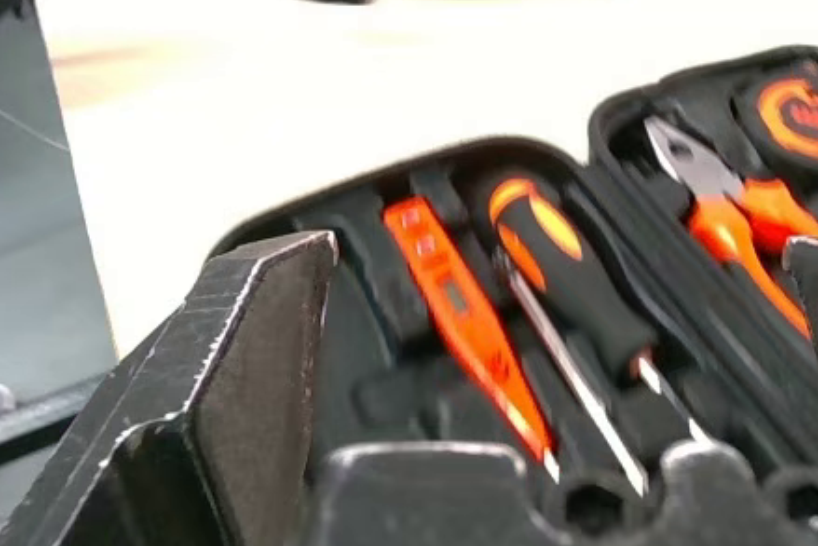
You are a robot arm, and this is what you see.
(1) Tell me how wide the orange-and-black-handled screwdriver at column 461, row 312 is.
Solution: 1.7 centimetres.
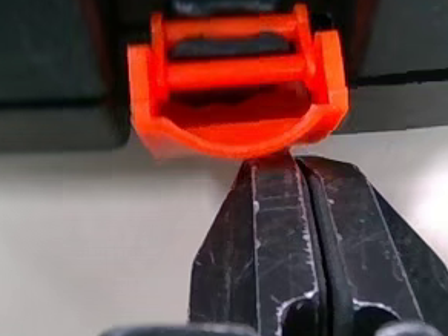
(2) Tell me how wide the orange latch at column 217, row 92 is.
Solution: 1.8 centimetres.
